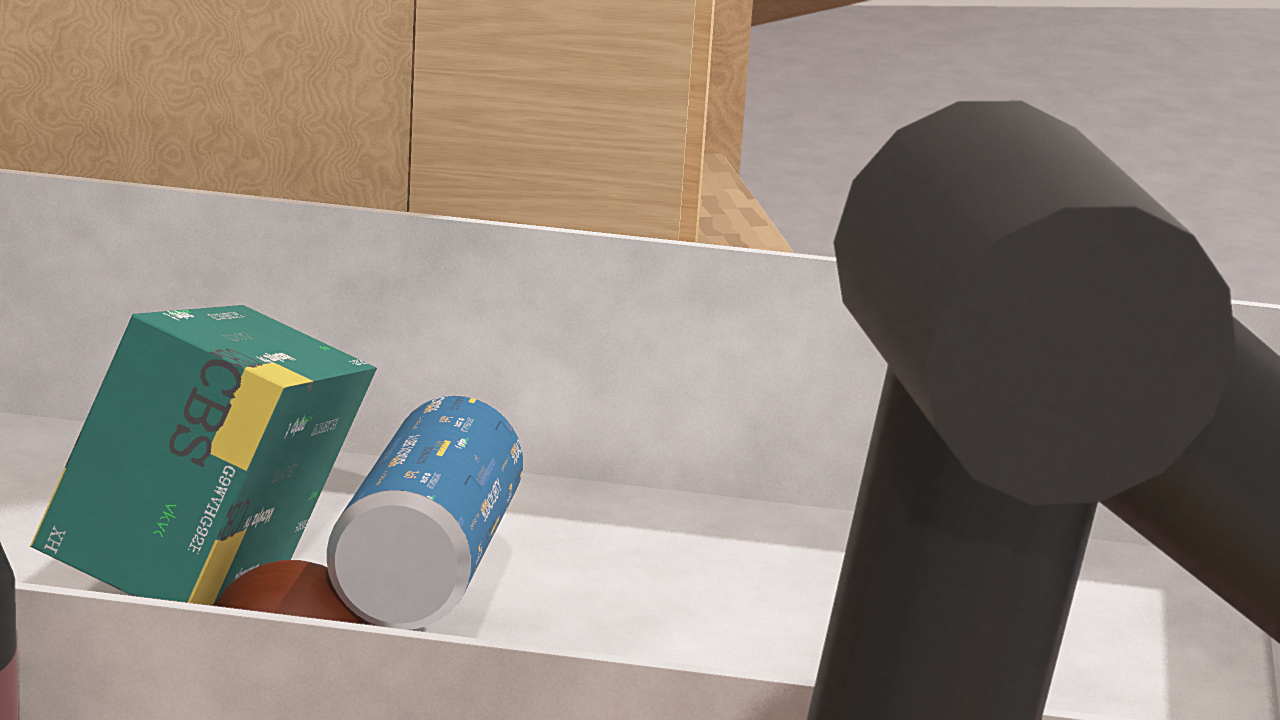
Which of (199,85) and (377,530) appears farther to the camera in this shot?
(199,85)

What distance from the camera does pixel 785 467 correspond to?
4.357 ft

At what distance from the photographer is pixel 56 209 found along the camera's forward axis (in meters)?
1.33

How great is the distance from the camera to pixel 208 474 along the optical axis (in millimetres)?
1071

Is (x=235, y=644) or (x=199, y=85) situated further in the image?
(x=199, y=85)

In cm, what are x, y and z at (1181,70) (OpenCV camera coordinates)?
(99.4, -53.1, 546.0)

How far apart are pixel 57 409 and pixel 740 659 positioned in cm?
37.1

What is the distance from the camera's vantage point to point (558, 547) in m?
1.28

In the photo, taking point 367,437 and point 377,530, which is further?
point 367,437

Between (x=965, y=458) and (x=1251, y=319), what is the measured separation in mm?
679

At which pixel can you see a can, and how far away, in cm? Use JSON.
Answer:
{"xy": [425, 513], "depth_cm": 106.5}

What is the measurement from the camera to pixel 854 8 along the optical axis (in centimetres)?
573.0

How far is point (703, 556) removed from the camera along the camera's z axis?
1.28m

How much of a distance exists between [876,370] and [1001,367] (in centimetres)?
69.0

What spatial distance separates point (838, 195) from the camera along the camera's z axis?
465.6 cm

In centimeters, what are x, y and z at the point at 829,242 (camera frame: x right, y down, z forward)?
(28.3, -17.6, 444.6)

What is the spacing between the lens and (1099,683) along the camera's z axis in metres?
1.19

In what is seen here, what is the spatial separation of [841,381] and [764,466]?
5.4 cm
